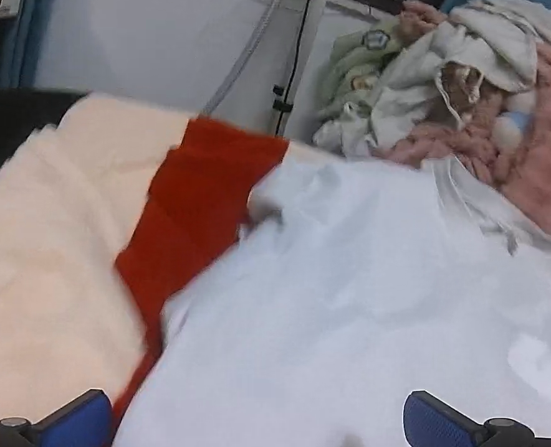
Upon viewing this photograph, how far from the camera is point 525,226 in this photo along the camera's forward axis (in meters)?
0.439

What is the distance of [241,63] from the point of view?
124.4cm

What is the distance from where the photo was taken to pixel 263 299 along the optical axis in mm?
262

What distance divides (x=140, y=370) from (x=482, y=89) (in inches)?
40.31

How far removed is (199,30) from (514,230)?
1303mm

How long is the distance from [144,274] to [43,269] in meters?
0.067

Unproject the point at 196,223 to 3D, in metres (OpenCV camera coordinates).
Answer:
(-0.052, 0.000, 0.301)

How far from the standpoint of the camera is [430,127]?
40.63 inches

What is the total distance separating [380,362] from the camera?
0.256m

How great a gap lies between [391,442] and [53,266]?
0.184 metres

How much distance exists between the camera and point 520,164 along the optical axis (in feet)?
2.979

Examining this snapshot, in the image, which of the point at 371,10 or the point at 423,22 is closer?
the point at 423,22

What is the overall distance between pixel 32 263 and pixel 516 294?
36.7 centimetres

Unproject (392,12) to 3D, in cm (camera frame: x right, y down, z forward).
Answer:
(39.8, -72.7, 143.4)

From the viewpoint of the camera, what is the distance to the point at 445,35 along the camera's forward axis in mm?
994

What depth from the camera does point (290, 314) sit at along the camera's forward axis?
265 mm

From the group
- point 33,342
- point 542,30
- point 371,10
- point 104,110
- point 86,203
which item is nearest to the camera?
point 33,342

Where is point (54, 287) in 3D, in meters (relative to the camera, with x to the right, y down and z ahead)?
(-0.096, 0.026, 0.184)

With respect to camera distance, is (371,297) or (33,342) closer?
(33,342)

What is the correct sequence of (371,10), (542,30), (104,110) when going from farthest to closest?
(371,10) → (542,30) → (104,110)

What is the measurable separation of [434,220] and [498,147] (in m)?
0.724

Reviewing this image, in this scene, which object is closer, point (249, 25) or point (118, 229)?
point (118, 229)

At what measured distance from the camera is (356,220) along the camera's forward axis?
34.6 cm
